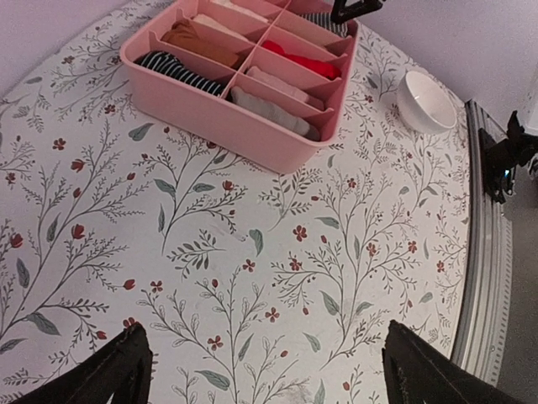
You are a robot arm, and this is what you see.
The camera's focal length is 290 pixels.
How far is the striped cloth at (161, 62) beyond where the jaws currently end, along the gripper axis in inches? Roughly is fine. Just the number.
10

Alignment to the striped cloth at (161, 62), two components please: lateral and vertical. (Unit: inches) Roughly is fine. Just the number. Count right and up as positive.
-4, 4

